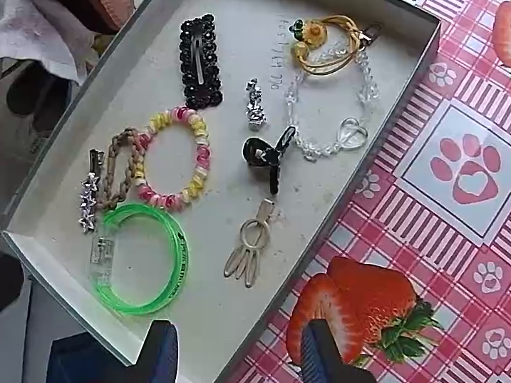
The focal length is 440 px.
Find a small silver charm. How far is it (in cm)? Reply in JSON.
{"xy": [88, 202], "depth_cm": 32.2}
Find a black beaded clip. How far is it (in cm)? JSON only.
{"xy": [198, 34], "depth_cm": 31.7}
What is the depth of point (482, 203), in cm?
24.2
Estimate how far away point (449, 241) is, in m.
0.25
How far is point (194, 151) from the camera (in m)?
0.31
